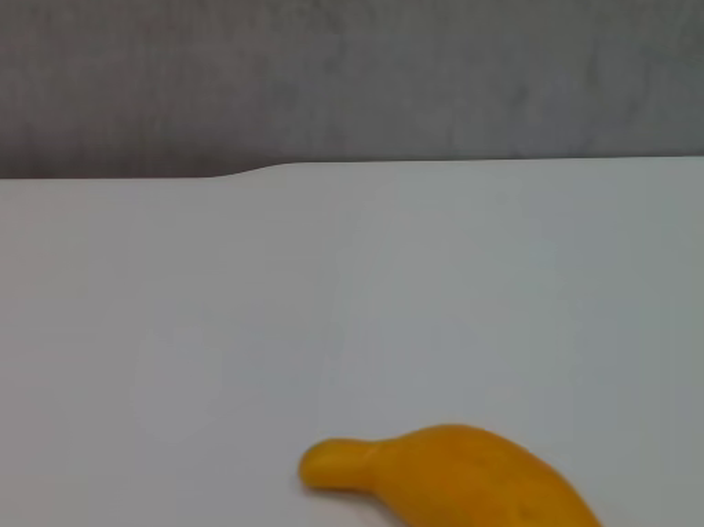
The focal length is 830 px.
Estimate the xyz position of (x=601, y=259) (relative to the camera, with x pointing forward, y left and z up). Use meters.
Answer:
(0.433, -0.130, 0.002)

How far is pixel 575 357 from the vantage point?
0.36 metres

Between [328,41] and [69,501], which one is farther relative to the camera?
[328,41]

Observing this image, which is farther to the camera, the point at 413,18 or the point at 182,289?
the point at 413,18

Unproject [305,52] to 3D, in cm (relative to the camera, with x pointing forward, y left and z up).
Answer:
(51.1, 2.8, 12.8)

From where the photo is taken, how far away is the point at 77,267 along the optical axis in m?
0.44

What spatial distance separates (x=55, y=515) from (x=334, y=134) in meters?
0.31

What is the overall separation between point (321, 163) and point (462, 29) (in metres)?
0.12

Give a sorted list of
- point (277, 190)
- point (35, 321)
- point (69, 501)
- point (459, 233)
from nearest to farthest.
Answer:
point (69, 501), point (35, 321), point (459, 233), point (277, 190)

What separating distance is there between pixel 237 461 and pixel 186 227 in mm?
210

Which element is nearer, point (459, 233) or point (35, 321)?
point (35, 321)

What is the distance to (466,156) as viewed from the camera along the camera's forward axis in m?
0.54

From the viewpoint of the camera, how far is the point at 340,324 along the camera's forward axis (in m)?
0.39

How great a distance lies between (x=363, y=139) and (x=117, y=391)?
252 mm

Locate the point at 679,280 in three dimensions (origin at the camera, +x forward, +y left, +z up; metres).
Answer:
(0.412, -0.162, -0.008)

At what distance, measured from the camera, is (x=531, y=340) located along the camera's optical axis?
14.54 inches

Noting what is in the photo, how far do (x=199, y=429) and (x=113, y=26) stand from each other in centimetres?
29.5

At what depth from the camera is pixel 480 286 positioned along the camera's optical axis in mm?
412

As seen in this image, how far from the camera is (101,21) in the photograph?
0.51 metres

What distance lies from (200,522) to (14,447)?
0.09 metres

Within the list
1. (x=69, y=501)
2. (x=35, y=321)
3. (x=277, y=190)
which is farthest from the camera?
(x=277, y=190)

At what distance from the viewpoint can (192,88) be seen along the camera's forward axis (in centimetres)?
52.8

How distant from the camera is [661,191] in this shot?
1.643 ft
